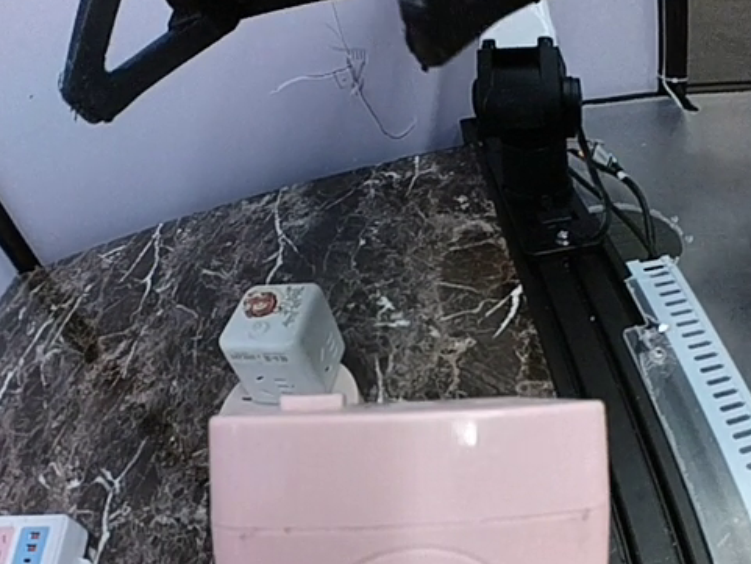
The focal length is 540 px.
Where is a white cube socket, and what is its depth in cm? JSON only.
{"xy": [281, 344], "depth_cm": 29.8}
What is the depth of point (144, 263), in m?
0.581
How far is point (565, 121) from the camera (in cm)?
39.4
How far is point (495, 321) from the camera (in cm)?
39.7
